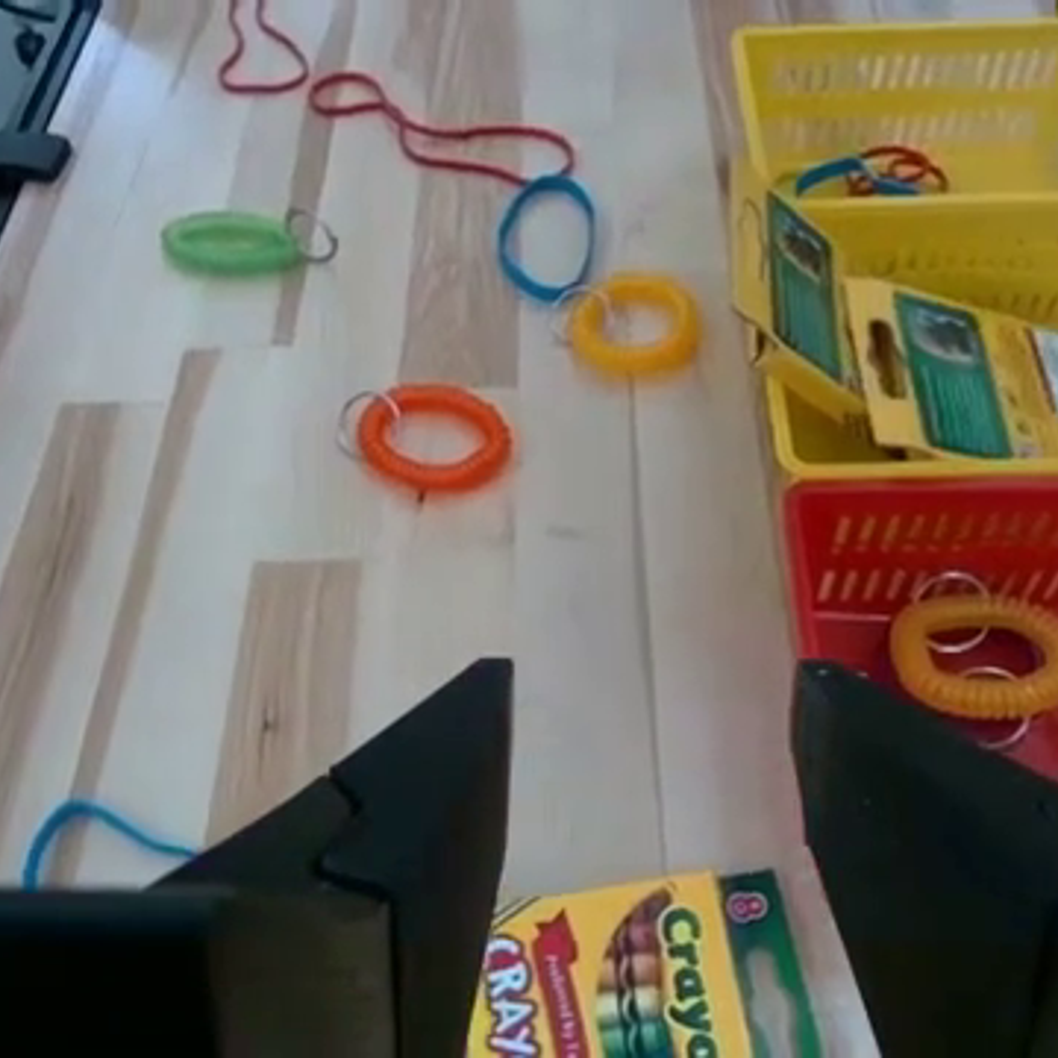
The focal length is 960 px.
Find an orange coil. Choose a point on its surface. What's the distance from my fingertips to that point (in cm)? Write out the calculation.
Where the fingertips would meet: at (654, 695), depth: about 10.9 cm
Orange coil: at (427, 398), depth: about 35.5 cm
Forward = object depth - fingertip depth = 35.5 - 10.9 = 24.6 cm
Right of the fingertips: about -6.0 cm
Down from the fingertips: about -6.8 cm
Straight-line distance = sqrt(forward^2 + right^2 + down^2) = sqrt(24.6^2 + (-6.0)^2 + (-6.8)^2) = 26.2 cm
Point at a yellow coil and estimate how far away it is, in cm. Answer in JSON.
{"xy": [977, 700], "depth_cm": 25.4}
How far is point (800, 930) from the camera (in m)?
0.257
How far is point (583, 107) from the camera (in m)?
0.455
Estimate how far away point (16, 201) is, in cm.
43.6
